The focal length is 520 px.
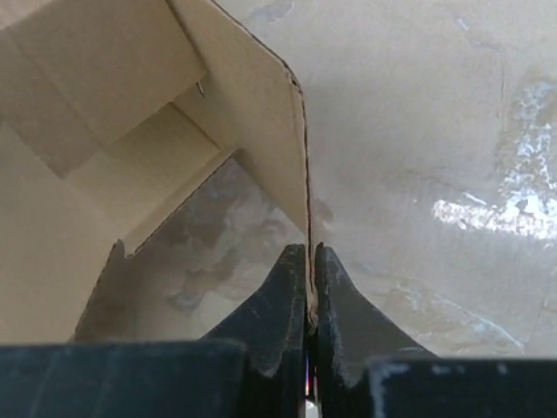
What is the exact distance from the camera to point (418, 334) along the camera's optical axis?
10.43 inches

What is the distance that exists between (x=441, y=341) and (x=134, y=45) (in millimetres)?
200

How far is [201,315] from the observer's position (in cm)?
31.2

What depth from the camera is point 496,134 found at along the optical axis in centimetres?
26.4

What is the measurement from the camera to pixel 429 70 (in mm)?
283

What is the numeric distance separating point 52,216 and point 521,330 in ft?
0.76

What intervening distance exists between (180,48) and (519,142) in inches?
7.21

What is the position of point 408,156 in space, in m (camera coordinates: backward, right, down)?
(-0.281, 0.071, -0.029)

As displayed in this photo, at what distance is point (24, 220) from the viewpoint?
0.26 metres

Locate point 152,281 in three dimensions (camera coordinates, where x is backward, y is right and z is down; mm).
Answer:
(-328, -77, 44)

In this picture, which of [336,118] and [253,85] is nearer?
[253,85]

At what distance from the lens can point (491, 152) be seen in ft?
0.87

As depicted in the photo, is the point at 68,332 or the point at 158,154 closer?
the point at 158,154

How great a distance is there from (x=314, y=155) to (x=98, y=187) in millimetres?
122

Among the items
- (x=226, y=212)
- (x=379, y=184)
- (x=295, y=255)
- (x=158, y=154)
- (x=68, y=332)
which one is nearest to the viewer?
(x=295, y=255)

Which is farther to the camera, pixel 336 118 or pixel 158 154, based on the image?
pixel 336 118

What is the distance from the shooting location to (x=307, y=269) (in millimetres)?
123

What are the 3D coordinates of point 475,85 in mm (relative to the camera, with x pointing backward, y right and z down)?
(-272, 107, -67)

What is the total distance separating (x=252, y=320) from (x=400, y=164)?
8.19 inches

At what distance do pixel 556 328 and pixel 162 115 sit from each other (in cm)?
21.1

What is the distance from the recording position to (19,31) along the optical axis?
0.440 ft

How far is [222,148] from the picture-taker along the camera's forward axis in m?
0.23

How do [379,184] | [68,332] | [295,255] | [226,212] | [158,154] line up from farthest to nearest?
[226,212], [379,184], [68,332], [158,154], [295,255]
